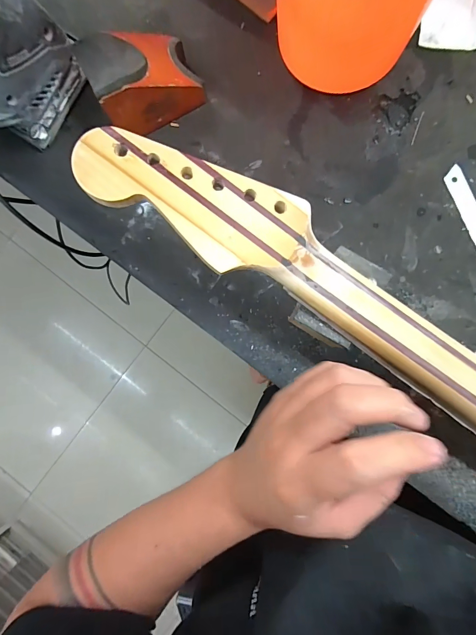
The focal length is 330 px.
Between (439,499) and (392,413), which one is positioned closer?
(392,413)

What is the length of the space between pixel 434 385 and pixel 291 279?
0.137 m

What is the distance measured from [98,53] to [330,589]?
47.3 centimetres

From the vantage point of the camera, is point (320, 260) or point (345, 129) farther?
point (345, 129)

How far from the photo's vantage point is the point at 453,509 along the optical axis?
30.8 cm

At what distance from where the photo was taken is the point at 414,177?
0.329 meters

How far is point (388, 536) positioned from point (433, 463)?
16.0cm

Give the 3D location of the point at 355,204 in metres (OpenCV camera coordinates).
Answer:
(0.117, -0.112, 0.331)

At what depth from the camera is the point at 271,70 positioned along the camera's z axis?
1.134 feet

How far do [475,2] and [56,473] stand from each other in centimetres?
145.5

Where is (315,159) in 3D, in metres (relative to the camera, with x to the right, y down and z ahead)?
(0.079, -0.161, 0.336)

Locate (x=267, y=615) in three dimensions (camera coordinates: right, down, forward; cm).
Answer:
(2.0, 19.5, 21.8)

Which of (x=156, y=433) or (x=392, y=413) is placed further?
(x=156, y=433)

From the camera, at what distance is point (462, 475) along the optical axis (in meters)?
0.309

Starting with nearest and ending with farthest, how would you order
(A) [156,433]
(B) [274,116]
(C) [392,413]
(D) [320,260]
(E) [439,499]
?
(C) [392,413]
(D) [320,260]
(E) [439,499]
(B) [274,116]
(A) [156,433]

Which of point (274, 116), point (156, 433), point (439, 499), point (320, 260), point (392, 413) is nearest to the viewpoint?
point (392, 413)

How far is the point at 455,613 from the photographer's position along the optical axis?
0.247 metres

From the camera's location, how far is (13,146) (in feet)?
1.149

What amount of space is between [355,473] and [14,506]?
1303 mm

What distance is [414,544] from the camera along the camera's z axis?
27.7 centimetres

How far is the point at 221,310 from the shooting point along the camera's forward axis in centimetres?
33.2

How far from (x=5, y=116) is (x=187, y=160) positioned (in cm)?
21.0

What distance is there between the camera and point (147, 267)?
0.341m
